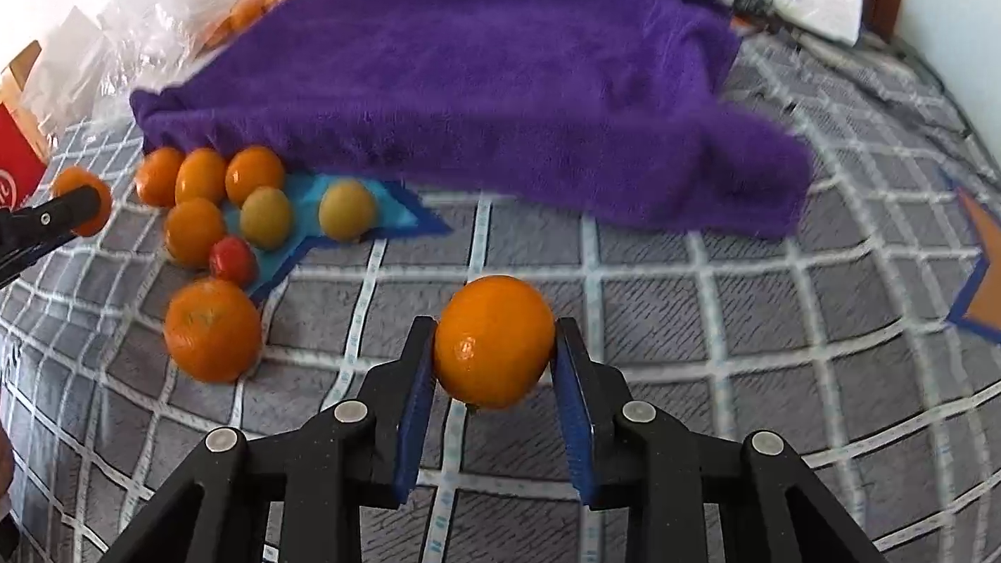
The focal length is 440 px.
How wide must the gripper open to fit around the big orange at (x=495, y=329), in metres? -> That'd be about 0.028 m.
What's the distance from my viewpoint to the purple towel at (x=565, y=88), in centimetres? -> 22.7 cm or so.
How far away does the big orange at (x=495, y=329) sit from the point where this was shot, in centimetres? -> It's roughly 9.9 cm from the lens.
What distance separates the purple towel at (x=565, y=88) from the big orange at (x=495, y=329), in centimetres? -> ~16.6 cm
